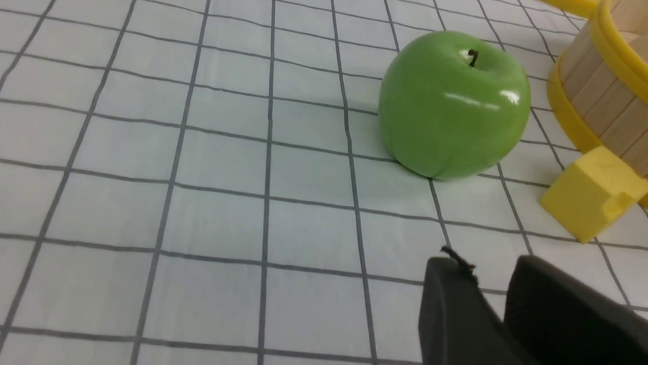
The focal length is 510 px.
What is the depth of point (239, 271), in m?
0.229
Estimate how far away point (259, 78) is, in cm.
32.6
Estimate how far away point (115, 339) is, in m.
0.197
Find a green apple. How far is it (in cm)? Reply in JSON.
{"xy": [454, 105], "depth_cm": 25.4}
